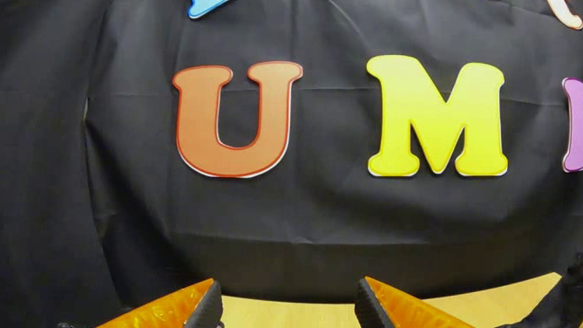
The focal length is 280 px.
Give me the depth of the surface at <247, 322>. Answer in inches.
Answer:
About 19.4 inches.
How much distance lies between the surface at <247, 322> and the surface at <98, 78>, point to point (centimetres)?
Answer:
My estimate is 75.8 centimetres.
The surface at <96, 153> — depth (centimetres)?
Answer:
It's 59.3 centimetres away.
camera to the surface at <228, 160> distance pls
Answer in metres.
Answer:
Its depth is about 0.588 metres.
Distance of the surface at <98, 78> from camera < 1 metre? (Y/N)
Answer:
Y
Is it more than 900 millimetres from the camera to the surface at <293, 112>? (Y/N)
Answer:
N
